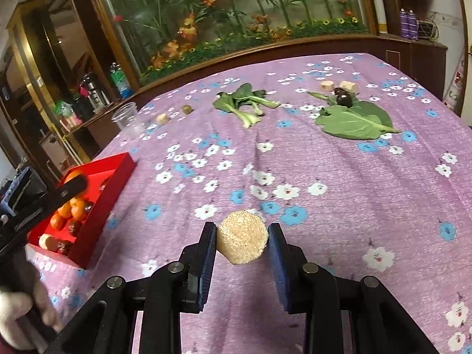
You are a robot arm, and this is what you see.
Q: Should the camera pan left to bring the dark fruit at [344, 97] to the centre of the shot?
A: no
Q: Turn this photo 90° to the right: does the small green fruit at [187, 108] end up above or below the large green leaf at [354, 120]?
A: above
Q: Suppose the red tray at [108, 191] and a cup placed at the exact middle of the image trade positions. Which way does the cup travel, right or left?
A: left
Q: Cropping away the upper part of the picture bit by bit, which of the small green fruit at [187, 108] or the beige round chunk at [242, 237] is the last to remain?
A: the beige round chunk
Q: In a top-to-bottom list of what's in the photo, would the beige round chunk at [242, 237] be placed after the large green leaf at [354, 120]?
A: yes
Q: Which direction word would guide someone correctly about where the dark fruit at [344, 97] is relative to the small green fruit at [187, 108], left or right?
A: right
